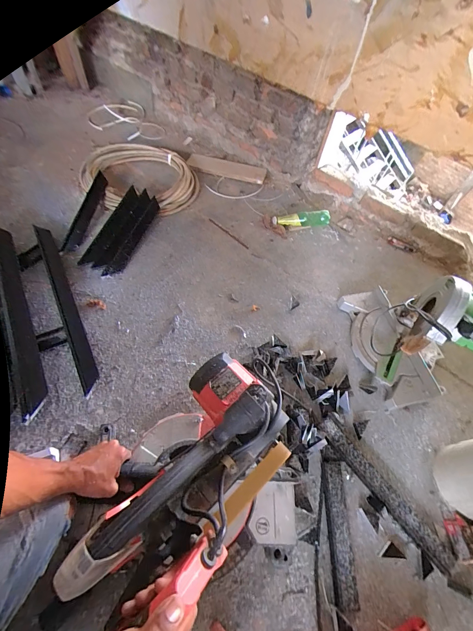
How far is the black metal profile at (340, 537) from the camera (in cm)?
65.0
